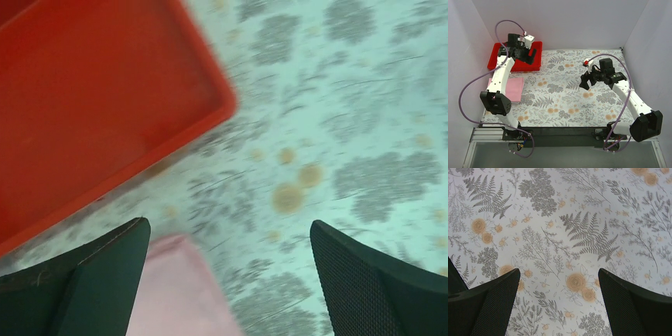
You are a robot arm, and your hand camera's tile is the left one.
The TCP must translate sideways to align with the pink t-shirt at (182, 321), by 59 mm to the left.
In the gripper's forward direction, the gap from the tips to the pink t-shirt at (182, 321) measures 32 mm.
